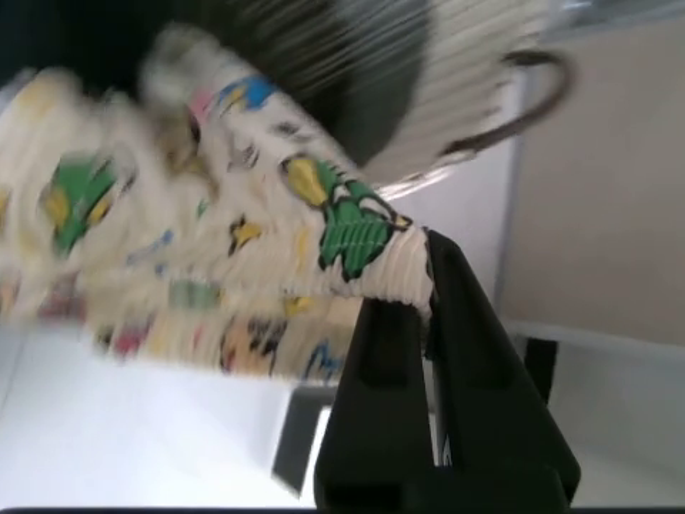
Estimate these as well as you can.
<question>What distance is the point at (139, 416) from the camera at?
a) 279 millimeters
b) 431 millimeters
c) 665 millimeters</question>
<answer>c) 665 millimeters</answer>
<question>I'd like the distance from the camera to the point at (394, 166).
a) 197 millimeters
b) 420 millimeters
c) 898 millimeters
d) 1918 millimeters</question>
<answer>b) 420 millimeters</answer>
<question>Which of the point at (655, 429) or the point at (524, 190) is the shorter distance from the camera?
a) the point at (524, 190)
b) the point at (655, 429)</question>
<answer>b) the point at (655, 429)</answer>
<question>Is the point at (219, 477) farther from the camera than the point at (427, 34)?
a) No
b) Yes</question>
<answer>b) Yes</answer>
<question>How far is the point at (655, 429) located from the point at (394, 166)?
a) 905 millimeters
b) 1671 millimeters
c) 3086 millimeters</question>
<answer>a) 905 millimeters</answer>
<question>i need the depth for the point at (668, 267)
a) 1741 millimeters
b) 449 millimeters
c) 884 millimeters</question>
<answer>c) 884 millimeters</answer>
